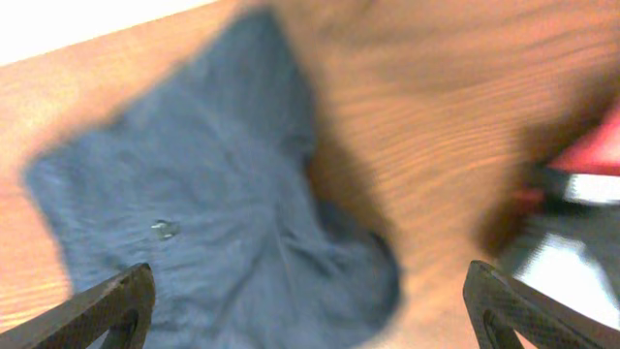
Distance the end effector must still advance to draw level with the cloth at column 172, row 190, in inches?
7in
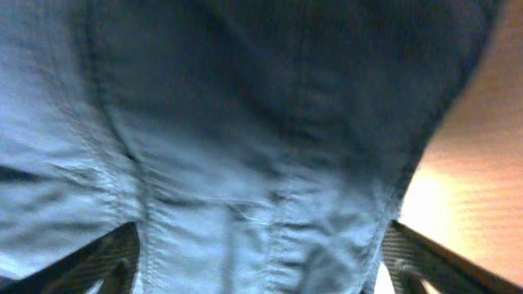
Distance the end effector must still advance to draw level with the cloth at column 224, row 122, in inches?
1in
